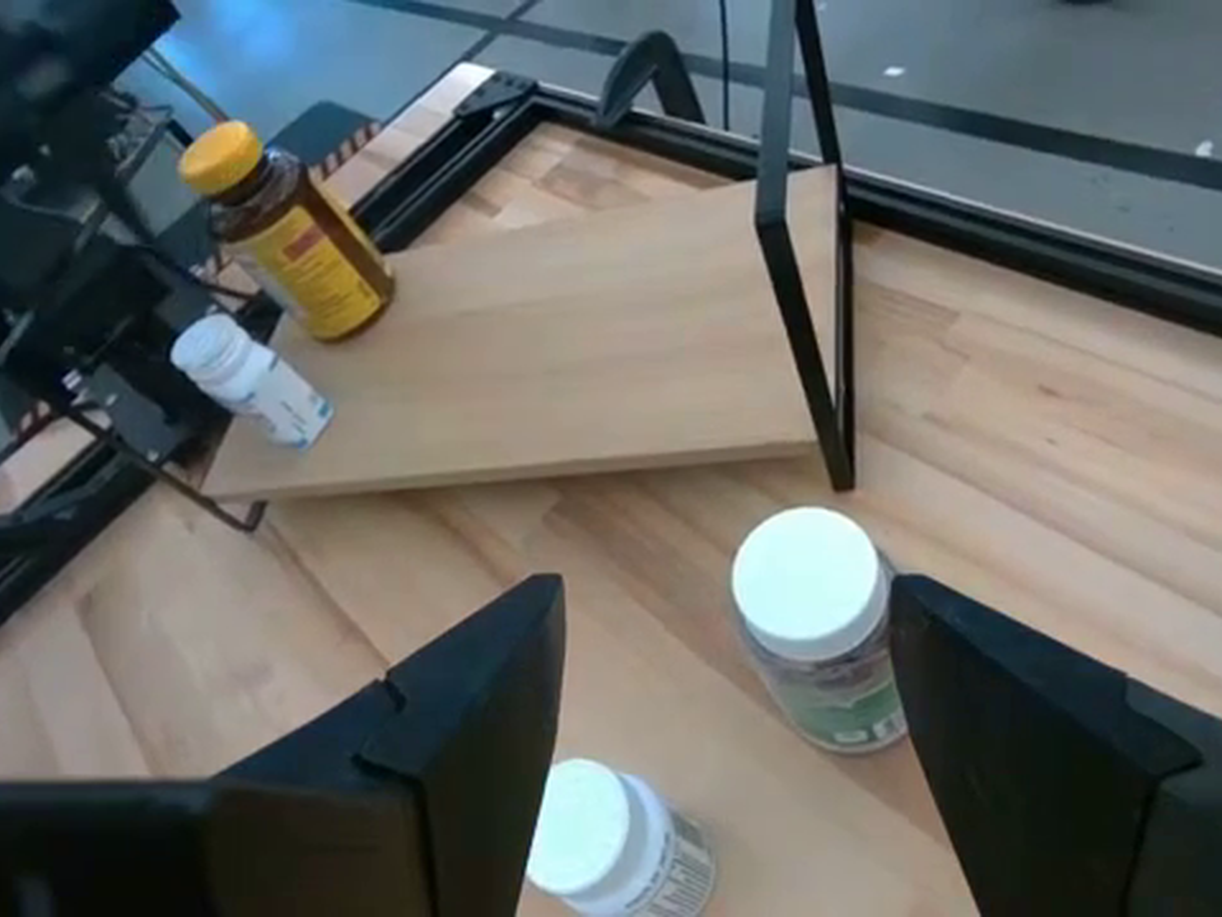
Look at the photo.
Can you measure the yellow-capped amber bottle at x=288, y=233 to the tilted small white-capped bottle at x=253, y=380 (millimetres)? 93 mm
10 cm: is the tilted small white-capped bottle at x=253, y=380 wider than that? no
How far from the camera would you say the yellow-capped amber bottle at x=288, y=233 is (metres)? 0.492 m
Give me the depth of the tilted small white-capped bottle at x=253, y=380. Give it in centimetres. 47.0 cm
